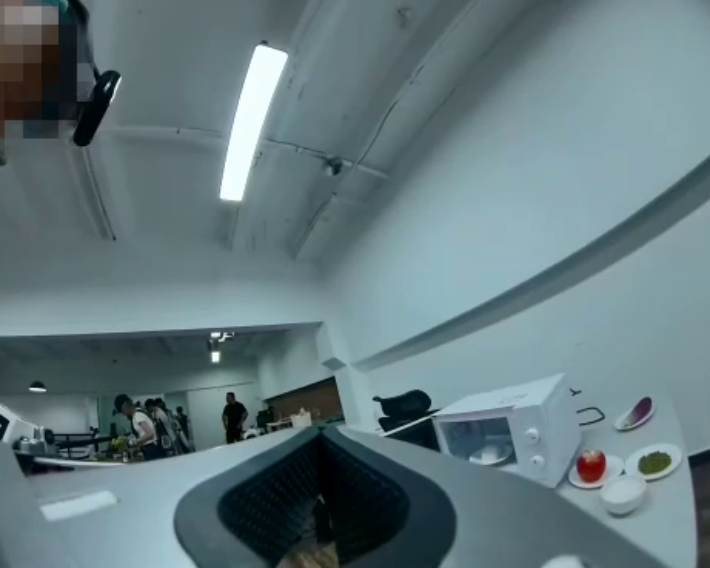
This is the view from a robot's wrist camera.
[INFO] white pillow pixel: White pillow not found
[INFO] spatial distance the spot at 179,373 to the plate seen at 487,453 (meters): 5.7
